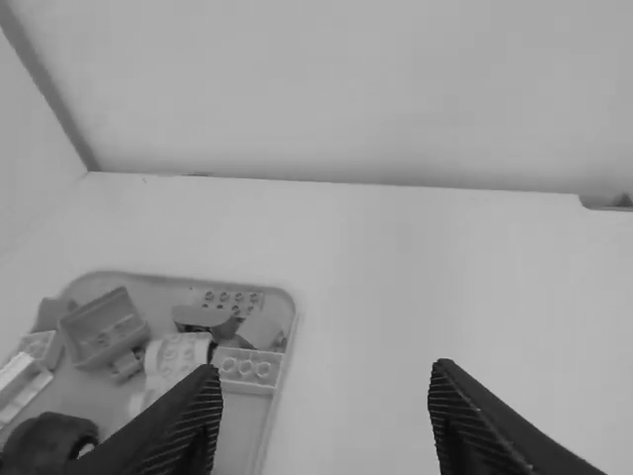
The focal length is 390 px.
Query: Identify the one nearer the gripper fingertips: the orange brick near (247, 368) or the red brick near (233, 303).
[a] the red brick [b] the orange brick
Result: [b] the orange brick
